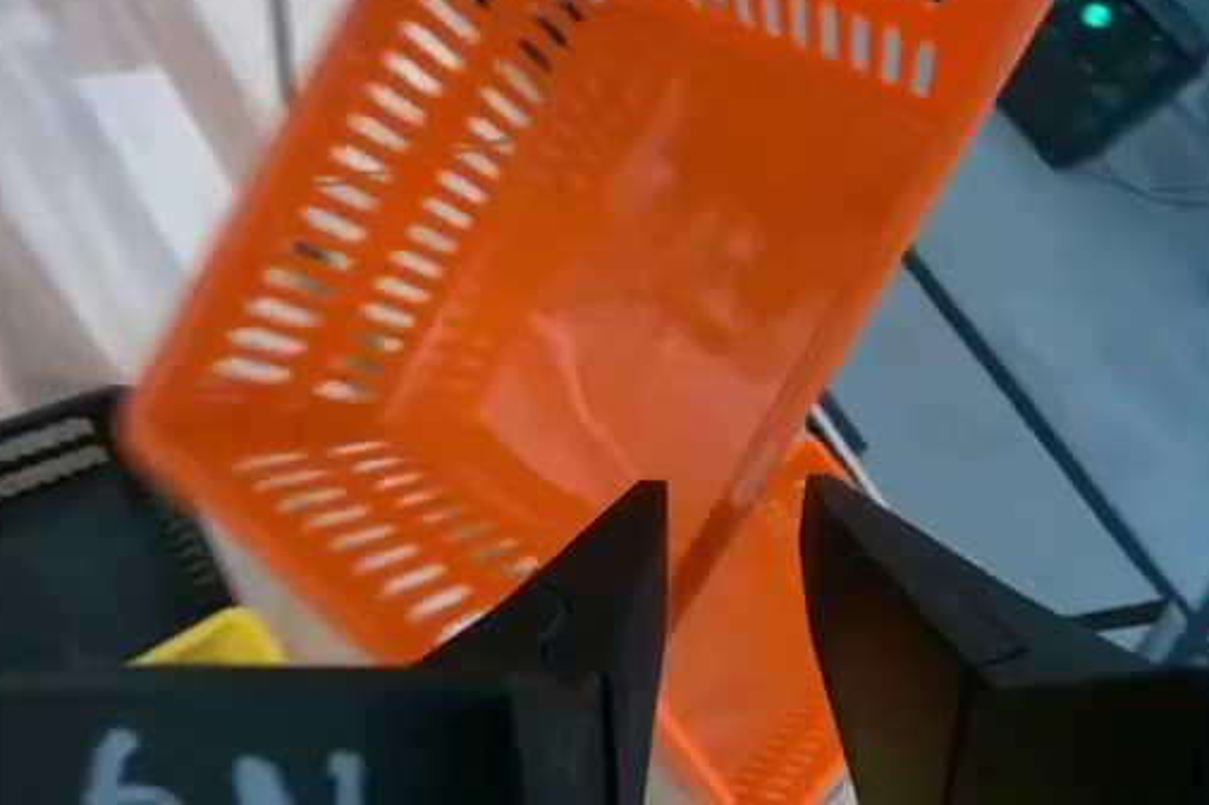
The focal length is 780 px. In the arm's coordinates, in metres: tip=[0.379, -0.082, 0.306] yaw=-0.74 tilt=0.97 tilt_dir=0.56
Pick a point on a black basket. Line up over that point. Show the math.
Black basket: at (56, 569)
Going straight down, the gripper lands at: (708, 533)
Gap right in the picture ≈ -0.175 m
Gap up in the picture ≈ 0.061 m (measured in the arm's xy plane; from this camera angle, the point appears below the landing spot)
Picture right, in the arm's axes = (cos(yaw), sin(yaw)) = (cos(-0.74), sin(-0.74)) = (0.738, -0.674)
Picture up, in the arm's axes = (-sin(yaw), cos(yaw)) = (0.674, 0.738)
Move = gap right × picture right + gap up × picture up = -0.175 × (0.738, -0.674) + 0.061 × (0.674, 0.738) = (-0.088, 0.163) m
Target = tip + move = (0.379, -0.082) + (-0.088, 0.163) = (0.291, 0.081) m
Distance to move = √((-0.088)² + 0.163²) = 0.185 m
Already lined up (within 0.02 m)? 0.185 ≥ 0.02, so no
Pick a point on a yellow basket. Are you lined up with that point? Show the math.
Yellow basket: at (230, 638)
Going straight down, the gripper lands at: (708, 533)
Gap right in the picture ≈ -0.095 m
Gap up in the picture ≈ 0.030 m (measured in the arm's xy plane; from this camera angle, the point appears below the landing spot)
Picture right, in the arm's axes = (cos(yaw), sin(yaw)) = (cos(-0.74), sin(-0.74)) = (0.738, -0.674)
Picture up, in the arm's axes = (-sin(yaw), cos(yaw)) = (0.674, 0.738)
Move = gap right × picture right + gap up × picture up = -0.095 × (0.738, -0.674) + 0.030 × (0.674, 0.738) = (-0.050, 0.086) m
Target = tip + move = (0.379, -0.082) + (-0.050, 0.086) = (0.329, 0.004) m
Distance to move = √((-0.050)² + 0.086²) = 0.099 m
Lined up (within 0.02 m)? 0.099 ≥ 0.02, so no
